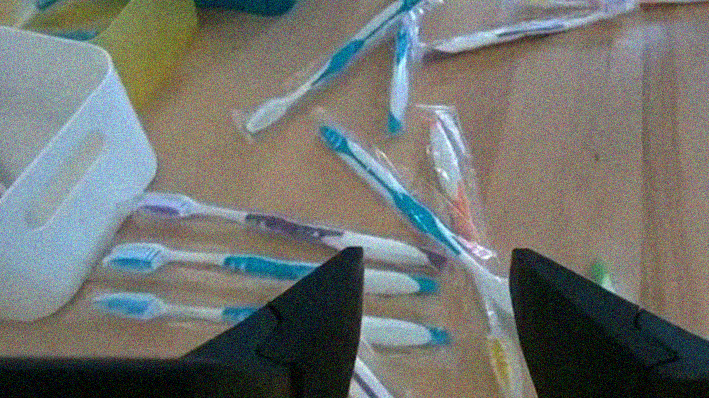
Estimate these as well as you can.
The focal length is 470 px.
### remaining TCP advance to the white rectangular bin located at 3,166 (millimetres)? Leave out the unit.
186

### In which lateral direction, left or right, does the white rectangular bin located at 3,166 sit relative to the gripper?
left

